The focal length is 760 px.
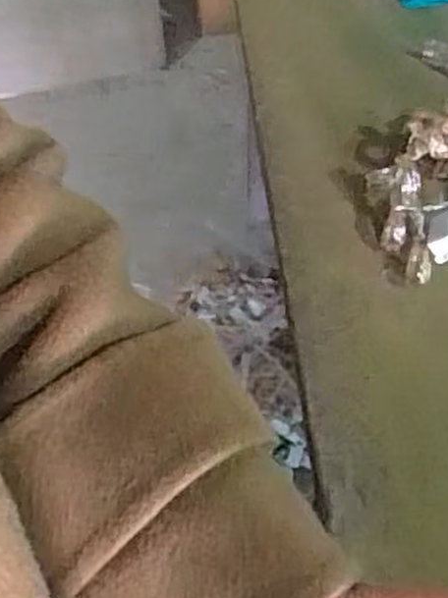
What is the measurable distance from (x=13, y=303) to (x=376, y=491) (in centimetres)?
19.4

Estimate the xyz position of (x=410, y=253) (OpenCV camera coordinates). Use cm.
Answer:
(9.8, -2.5, 40.2)

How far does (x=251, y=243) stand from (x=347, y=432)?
0.659 meters

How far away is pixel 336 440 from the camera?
0.370 meters

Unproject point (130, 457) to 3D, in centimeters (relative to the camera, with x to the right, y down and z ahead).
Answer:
(-2.8, 4.6, 23.0)

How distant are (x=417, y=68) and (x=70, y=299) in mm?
308

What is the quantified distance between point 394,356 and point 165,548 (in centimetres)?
19.7

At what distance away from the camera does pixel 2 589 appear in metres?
0.171

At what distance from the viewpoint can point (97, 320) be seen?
0.836ft

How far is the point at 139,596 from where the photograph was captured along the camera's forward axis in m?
0.226

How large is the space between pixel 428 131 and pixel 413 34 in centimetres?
11.2

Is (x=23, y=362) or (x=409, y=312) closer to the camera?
(x=23, y=362)

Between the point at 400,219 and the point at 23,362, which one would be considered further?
the point at 400,219

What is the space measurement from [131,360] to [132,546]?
0.057 meters

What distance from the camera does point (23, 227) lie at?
0.878ft

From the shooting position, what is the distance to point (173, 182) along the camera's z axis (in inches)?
50.09

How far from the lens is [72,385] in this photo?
24.2 centimetres

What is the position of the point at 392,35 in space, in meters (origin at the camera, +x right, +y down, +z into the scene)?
(0.109, -0.170, 0.478)

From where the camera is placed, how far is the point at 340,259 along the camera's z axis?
1.356ft

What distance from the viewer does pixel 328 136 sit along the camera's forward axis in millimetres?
448
